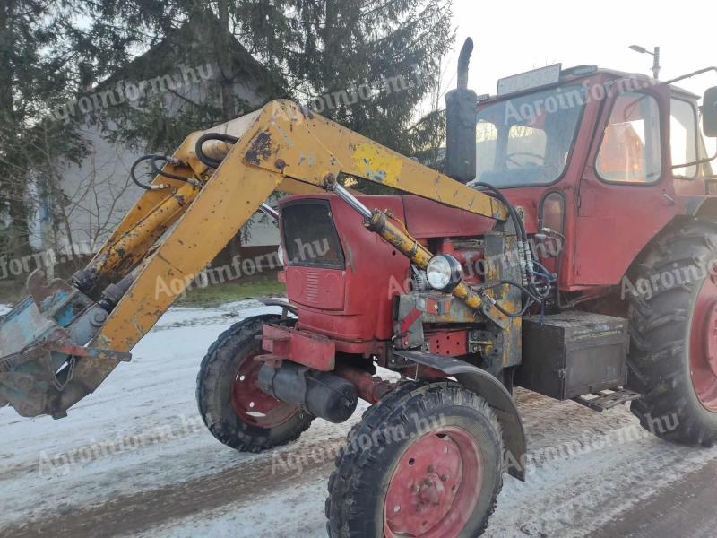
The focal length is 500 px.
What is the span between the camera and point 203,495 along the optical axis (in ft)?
10.1

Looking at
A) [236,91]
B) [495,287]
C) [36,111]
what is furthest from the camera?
[236,91]

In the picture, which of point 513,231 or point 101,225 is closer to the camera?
point 513,231

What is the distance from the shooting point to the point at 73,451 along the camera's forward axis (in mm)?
3605

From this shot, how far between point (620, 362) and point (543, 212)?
3.70 feet

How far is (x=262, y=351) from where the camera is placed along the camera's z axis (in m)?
3.81

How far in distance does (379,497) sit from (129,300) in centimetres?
142

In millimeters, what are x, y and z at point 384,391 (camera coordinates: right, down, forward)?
(140, 670, 2764)

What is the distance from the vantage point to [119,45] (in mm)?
11016

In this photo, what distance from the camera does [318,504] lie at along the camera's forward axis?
3.00 meters

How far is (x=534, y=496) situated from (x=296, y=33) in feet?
35.1

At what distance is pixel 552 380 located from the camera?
308cm

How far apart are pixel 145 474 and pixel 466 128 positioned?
9.72 feet

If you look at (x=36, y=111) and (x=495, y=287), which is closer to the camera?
(x=495, y=287)

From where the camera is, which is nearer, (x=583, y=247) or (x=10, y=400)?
(x=10, y=400)

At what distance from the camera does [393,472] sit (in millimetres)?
2326

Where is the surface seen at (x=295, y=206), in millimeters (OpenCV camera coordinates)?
(-394, -389, 3146)

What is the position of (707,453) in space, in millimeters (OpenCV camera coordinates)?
(2501, 1320, 3613)

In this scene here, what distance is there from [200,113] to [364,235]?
9407 millimetres

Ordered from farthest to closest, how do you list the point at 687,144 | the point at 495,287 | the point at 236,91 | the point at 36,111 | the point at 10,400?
the point at 236,91
the point at 36,111
the point at 687,144
the point at 495,287
the point at 10,400

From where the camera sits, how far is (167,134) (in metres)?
10.5

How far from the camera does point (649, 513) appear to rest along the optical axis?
9.48ft

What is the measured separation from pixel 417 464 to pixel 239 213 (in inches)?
58.7
